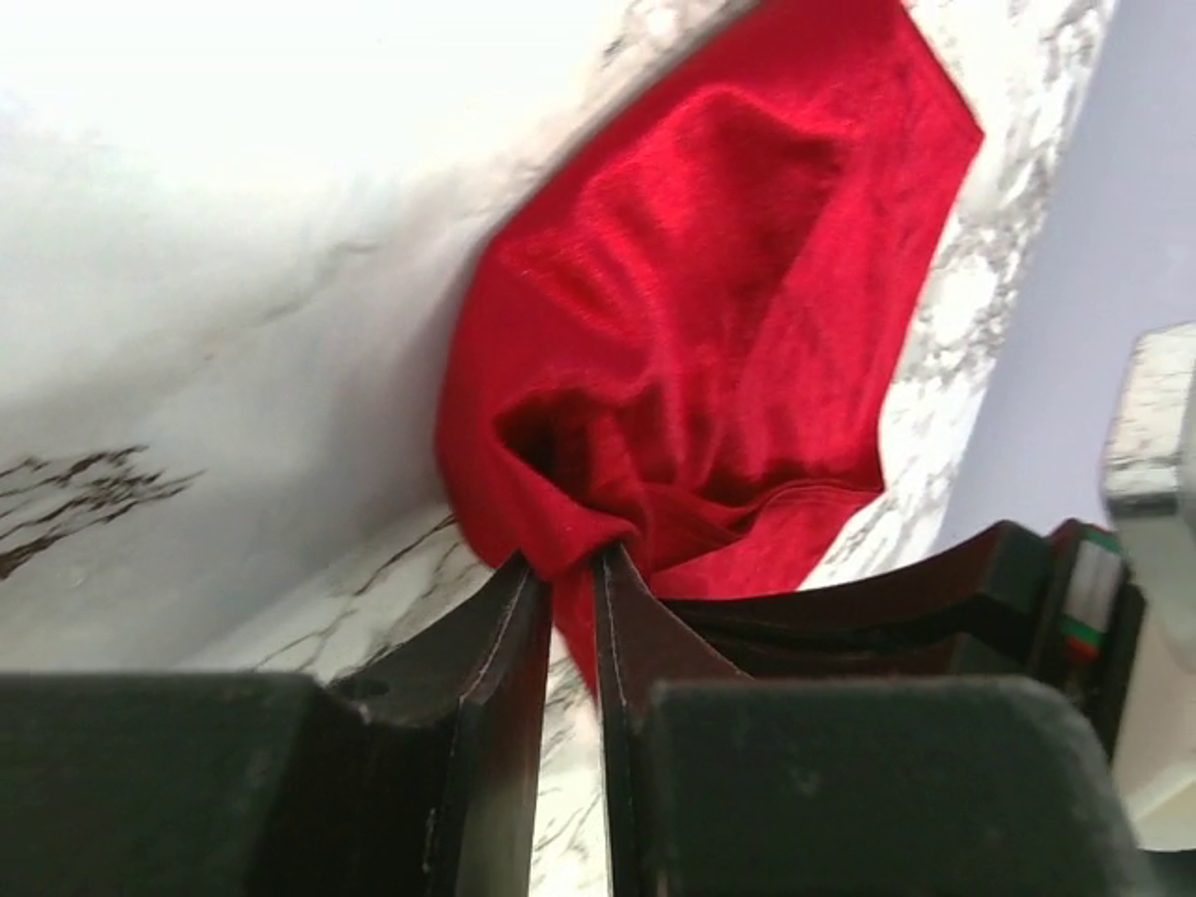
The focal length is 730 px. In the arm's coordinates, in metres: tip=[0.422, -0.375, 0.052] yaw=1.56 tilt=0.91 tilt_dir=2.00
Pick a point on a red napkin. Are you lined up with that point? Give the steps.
Red napkin: pixel (683, 326)
Going straight down, the gripper lands at: (471, 495)
Gap right in the image ≈ 0.074 m
Gap up in the image ≈ 0.021 m
Image right, in the arm's axes = (cos(yaw), sin(yaw)) = (cos(1.56), sin(1.56)) = (0.011, 1.000)
Image up, in the arm's axes = (-sin(yaw), cos(yaw)) = (-1.000, 0.011)
Move = gap right × image right + gap up × image up = 0.074 × (0.011, 1.000) + 0.021 × (-1.000, 0.011) = (-0.020, 0.074) m
Target = tip + move = (0.422, -0.375) + (-0.020, 0.074) = (0.402, -0.301) m
Length of the move = √((-0.020)² + 0.074²) = 0.077 m
Lined up (within 0.02 m)? 0.077 ≥ 0.02, so no
